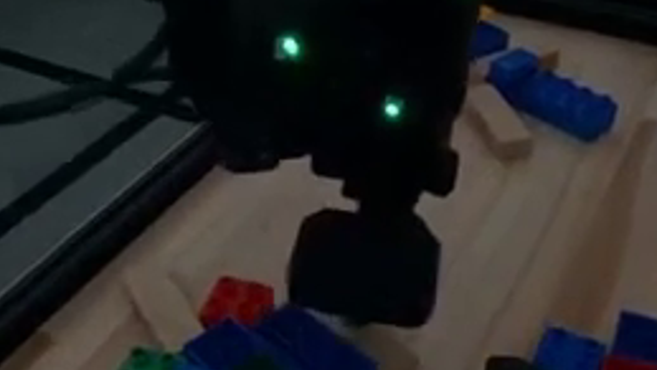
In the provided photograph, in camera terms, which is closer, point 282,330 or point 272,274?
point 282,330

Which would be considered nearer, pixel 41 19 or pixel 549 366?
pixel 549 366

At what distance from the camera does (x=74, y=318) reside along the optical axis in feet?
1.53

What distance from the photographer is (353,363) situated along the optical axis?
15.99 inches

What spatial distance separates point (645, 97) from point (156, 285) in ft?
1.32

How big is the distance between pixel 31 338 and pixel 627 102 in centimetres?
46.0

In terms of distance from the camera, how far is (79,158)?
6.762 feet

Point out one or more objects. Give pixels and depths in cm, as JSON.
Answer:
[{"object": "long blue brick", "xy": [320, 361], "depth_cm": 40.8}]

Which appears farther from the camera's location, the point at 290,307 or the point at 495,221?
the point at 495,221

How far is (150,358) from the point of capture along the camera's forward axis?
41.2 centimetres

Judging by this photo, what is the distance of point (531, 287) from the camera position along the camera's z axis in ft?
1.57

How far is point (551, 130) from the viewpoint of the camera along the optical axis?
23.91 inches

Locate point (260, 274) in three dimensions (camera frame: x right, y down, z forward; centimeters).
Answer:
(-4.1, 5.5, 49.1)

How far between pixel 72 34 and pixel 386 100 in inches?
97.64

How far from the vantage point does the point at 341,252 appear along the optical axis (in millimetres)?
339

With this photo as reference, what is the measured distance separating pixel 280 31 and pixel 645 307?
292mm

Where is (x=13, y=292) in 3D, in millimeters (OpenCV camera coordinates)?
(-178, 61, 458)

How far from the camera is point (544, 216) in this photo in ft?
1.74
